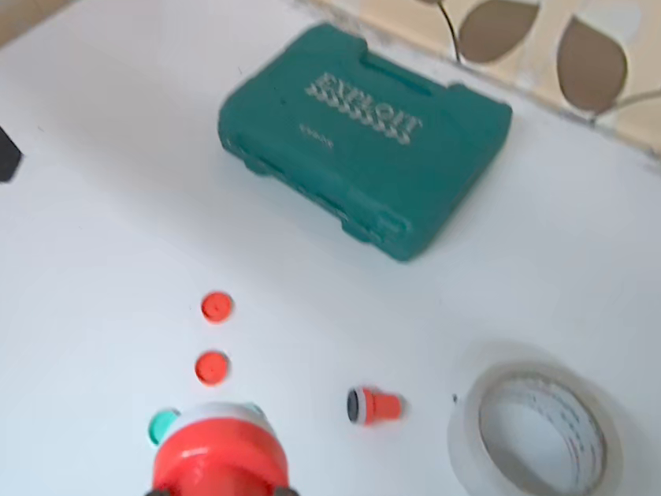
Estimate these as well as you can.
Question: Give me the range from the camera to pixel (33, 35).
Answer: roughly 660 mm

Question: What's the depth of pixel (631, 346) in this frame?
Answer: roughly 493 mm

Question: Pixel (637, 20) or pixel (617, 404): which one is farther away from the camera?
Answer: pixel (637, 20)

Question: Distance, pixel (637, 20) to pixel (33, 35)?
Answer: roughly 709 mm

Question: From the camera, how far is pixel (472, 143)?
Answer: roughly 531 mm

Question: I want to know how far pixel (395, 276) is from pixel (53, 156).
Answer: roughly 388 mm

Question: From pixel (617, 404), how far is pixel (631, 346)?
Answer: roughly 53 mm

